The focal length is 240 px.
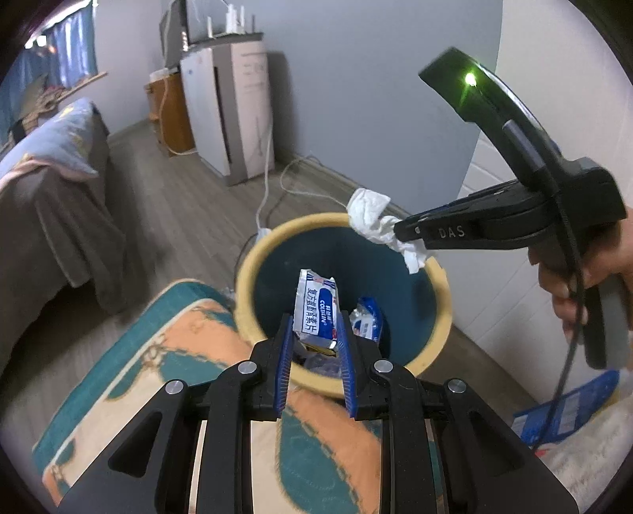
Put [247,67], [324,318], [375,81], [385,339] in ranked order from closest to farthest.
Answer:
1. [324,318]
2. [385,339]
3. [375,81]
4. [247,67]

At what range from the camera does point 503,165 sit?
26.8 centimetres

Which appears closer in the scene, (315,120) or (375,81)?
(375,81)

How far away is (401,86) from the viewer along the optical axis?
1.497 feet

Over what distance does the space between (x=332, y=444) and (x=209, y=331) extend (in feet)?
0.609

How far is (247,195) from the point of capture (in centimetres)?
85.8

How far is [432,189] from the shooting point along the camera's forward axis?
1.872 feet

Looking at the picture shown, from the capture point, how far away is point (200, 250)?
67.1 centimetres

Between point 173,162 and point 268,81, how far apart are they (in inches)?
29.78

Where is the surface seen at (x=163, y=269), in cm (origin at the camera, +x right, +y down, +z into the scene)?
(-45.6, 2.6, 62.1)

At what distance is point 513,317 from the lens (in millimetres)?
363

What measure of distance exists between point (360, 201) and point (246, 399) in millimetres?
191

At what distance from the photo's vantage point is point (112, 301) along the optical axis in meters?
0.504

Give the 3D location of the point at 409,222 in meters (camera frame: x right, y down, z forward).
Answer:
(0.075, -0.032, 0.186)

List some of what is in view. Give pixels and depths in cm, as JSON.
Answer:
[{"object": "blue-and-white packet", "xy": [370, 322], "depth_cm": 39.6}]

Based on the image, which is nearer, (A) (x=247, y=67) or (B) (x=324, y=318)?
(B) (x=324, y=318)

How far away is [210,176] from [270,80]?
49.3 cm

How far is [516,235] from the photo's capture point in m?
0.075
